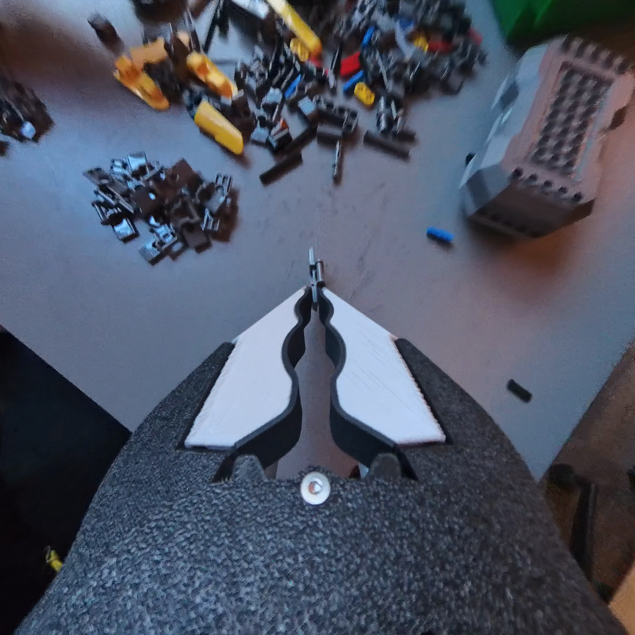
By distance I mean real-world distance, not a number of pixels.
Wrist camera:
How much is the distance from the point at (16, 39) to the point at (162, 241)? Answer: 17 cm
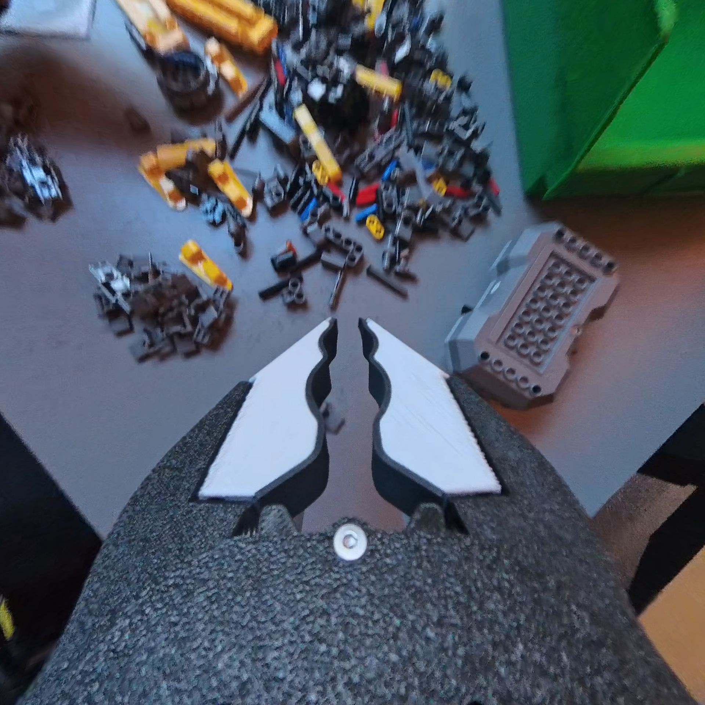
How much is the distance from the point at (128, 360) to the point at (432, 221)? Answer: 22 cm
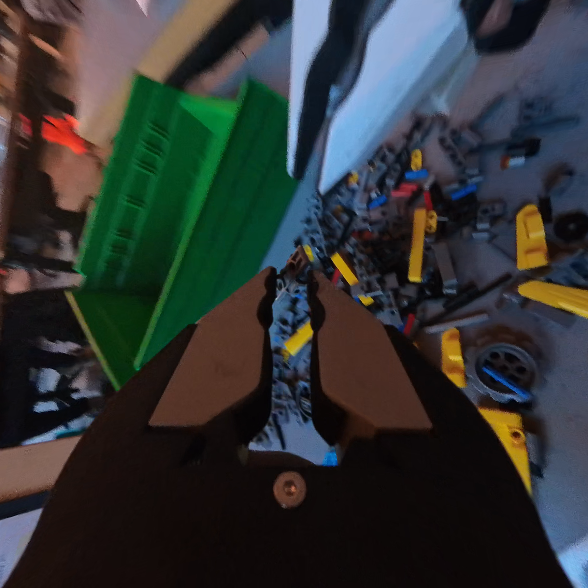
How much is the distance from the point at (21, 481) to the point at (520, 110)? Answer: 42 cm
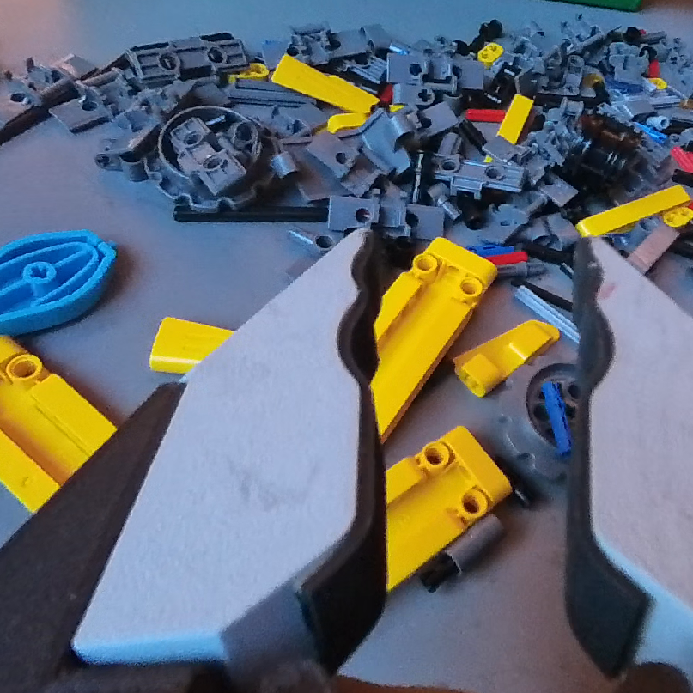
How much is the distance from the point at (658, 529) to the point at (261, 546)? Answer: 4 cm
